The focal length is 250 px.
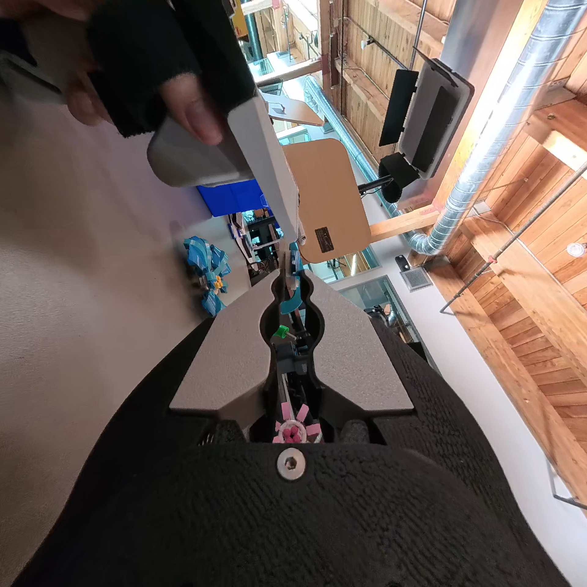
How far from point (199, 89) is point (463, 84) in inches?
33.63

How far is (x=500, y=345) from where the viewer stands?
138.96 inches

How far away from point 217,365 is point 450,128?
93.4 cm

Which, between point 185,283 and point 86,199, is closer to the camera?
point 86,199

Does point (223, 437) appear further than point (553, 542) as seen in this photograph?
No

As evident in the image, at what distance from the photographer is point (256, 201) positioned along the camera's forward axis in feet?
1.406

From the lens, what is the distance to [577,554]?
2.608 m

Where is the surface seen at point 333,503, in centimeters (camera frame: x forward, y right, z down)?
(4.5, 0.7, 3.8)

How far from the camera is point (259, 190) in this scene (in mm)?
413

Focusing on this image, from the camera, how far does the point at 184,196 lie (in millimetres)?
329

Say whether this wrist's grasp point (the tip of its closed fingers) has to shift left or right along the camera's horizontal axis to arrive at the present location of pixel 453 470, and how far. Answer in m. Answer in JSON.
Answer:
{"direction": "right", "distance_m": 0.034}

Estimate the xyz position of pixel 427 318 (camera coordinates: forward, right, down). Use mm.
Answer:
(3953, 2147, 400)

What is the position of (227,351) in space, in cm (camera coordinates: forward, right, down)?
(8.2, -2.2, 1.9)

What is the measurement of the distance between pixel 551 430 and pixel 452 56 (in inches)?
164.37

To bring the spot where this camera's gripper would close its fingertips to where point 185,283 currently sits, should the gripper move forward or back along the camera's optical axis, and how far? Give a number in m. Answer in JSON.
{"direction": "forward", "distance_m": 0.094}

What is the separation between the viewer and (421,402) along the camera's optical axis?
0.066 meters

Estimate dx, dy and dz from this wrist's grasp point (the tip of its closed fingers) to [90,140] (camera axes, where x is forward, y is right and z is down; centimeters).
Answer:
(1.5, -13.9, -9.1)

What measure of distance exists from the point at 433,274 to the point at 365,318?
15.566 ft

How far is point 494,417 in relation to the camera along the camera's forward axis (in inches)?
127.69

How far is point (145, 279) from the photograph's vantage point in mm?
181

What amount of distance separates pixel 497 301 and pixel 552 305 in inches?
39.05

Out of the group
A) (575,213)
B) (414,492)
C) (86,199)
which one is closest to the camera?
(414,492)

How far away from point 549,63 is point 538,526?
436.3 centimetres

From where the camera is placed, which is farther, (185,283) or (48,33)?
(185,283)

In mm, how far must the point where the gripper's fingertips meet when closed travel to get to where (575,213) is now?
3405

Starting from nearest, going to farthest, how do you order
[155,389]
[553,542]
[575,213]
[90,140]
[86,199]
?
[155,389] → [86,199] → [90,140] → [575,213] → [553,542]

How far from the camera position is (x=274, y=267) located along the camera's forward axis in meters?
2.369
